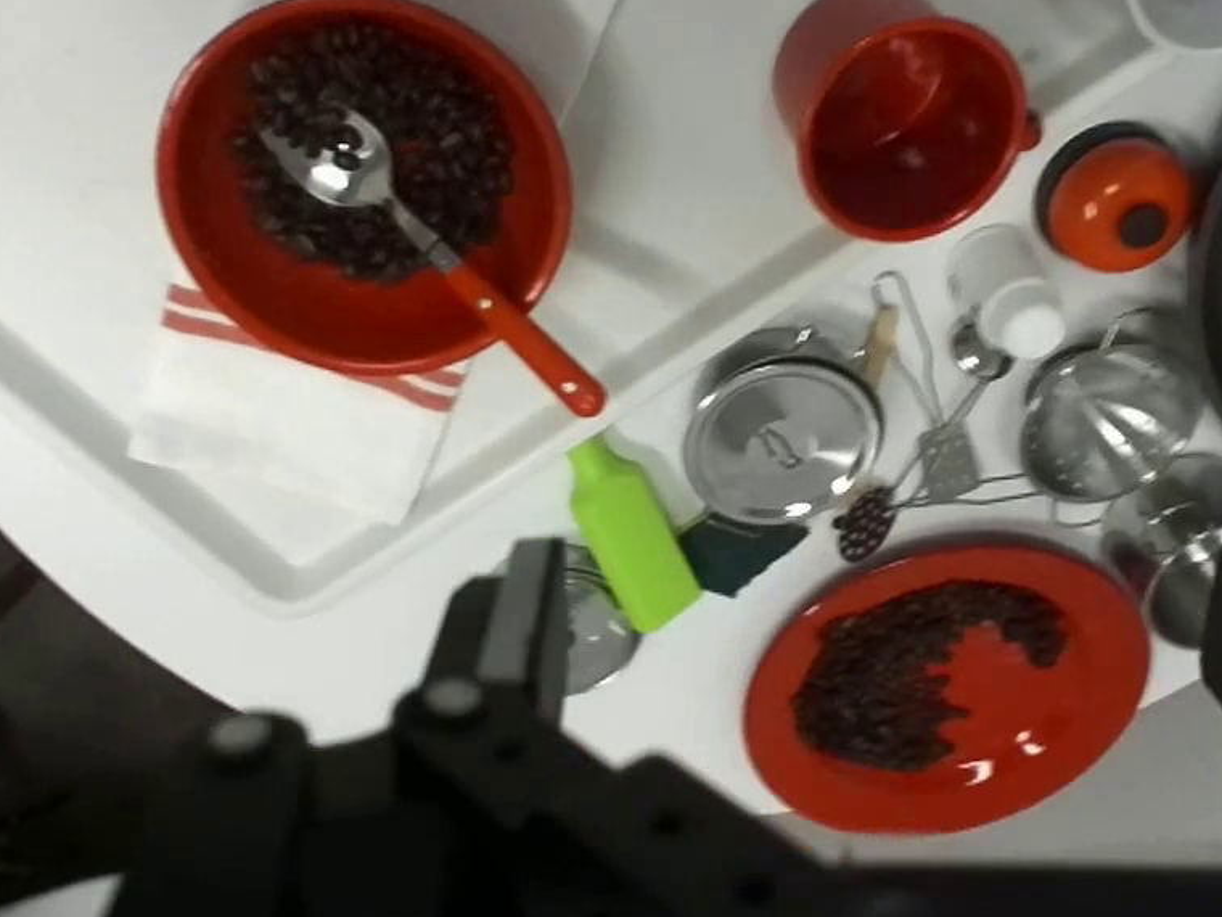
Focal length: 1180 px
The real-world width of the red plate located at (x=785, y=674) is close to 0.238 m.
The distance of the red plate located at (x=785, y=674) from the green bottle located at (x=629, y=534) is about 0.152 m.
Of the pair the red plate located at (x=785, y=674) and the green bottle located at (x=629, y=534), the one farther out is the red plate.
